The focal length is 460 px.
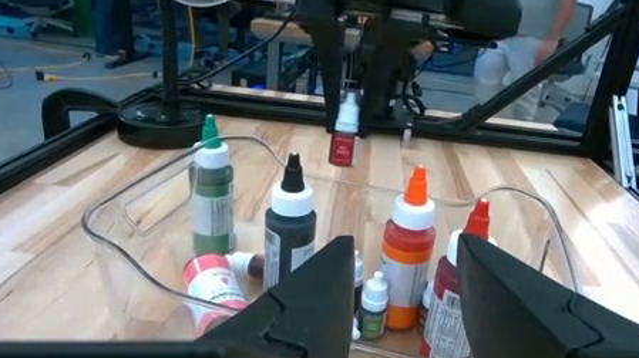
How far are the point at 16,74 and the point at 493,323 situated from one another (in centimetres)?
450.8

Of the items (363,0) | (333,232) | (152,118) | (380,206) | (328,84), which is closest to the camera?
(363,0)

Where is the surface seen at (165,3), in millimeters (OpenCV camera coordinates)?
(-187, -217, 588)

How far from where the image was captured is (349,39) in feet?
0.959

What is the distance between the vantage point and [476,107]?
2.498 feet

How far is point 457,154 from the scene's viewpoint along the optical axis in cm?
69.9

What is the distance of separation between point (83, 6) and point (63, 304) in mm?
4881

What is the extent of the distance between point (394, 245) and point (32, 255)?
297 millimetres

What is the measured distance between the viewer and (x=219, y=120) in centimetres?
75.2

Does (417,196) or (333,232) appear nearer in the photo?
(417,196)

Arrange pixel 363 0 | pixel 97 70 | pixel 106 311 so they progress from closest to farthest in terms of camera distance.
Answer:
1. pixel 363 0
2. pixel 106 311
3. pixel 97 70

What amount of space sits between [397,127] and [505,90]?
0.194 meters

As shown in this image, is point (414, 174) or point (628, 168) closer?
point (414, 174)

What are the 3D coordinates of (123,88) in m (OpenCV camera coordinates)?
(-1.443, -0.672, 3.579)

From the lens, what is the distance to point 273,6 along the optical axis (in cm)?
29.9

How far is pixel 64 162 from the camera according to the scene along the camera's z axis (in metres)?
0.562

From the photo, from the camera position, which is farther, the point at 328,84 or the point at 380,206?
the point at 380,206

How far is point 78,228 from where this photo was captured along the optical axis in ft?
1.437

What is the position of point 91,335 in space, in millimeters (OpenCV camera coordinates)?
(-148, 103, 318)

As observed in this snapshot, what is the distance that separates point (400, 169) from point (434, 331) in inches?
13.91

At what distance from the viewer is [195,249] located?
41.1cm

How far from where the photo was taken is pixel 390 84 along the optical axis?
298mm

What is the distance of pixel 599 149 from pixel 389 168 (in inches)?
15.53
